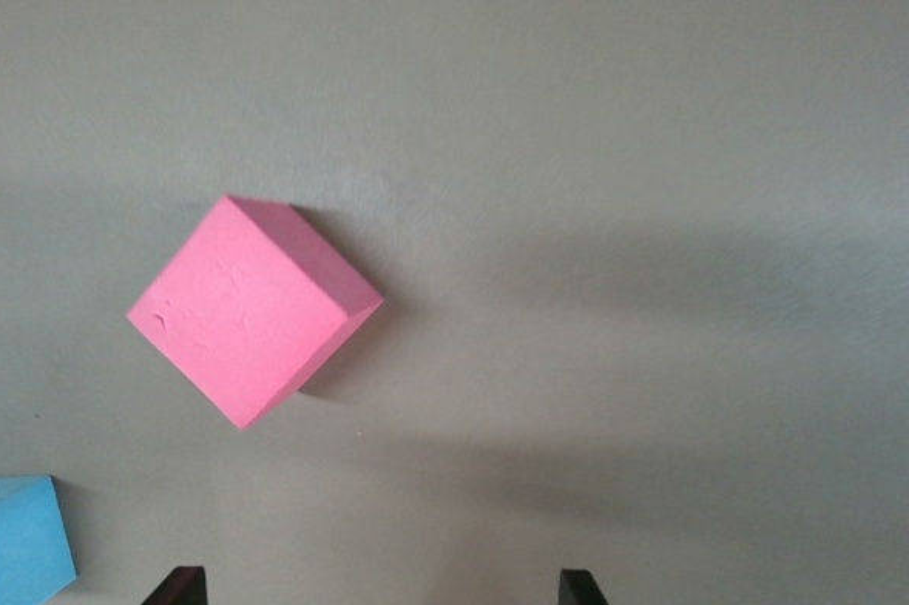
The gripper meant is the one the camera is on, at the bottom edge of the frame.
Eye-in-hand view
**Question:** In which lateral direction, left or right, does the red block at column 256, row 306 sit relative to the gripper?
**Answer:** left

